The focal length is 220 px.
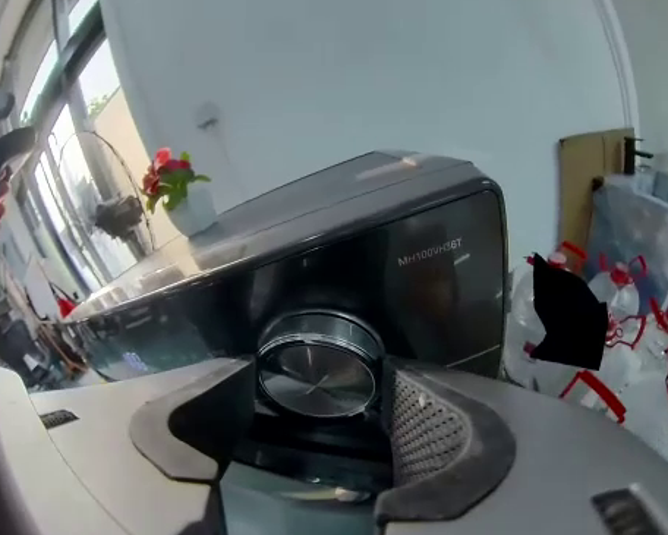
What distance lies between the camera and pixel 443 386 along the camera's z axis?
6.8 cm

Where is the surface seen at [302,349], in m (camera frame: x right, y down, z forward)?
(-0.013, 0.035, 0.090)

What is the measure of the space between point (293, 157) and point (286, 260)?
0.795 metres

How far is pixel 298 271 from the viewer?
0.095 meters

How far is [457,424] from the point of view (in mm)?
53

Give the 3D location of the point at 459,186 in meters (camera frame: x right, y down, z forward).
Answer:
(0.051, -0.032, 0.081)

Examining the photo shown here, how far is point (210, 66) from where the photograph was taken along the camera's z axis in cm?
57.6

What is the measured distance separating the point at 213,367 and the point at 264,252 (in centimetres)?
5.3

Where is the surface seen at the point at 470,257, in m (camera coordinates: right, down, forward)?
(0.060, -0.004, 0.090)

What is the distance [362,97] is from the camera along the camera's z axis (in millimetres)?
636

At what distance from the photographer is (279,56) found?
0.566 metres

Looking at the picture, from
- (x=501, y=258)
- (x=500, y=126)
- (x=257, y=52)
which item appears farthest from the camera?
(x=500, y=126)

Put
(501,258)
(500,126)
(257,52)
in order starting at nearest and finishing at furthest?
(501,258) < (257,52) < (500,126)

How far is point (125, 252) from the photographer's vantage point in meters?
1.456

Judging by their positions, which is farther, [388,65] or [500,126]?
[500,126]

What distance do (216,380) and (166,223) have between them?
1348 mm

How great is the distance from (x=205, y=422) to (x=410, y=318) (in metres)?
0.095

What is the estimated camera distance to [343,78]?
60.4 centimetres

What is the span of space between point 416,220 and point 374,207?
0.062 feet

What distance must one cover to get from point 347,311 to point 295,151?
80.3cm

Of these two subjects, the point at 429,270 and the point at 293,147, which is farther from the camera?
the point at 293,147

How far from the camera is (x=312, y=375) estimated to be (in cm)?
9.5

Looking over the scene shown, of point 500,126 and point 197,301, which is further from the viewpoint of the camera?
point 500,126
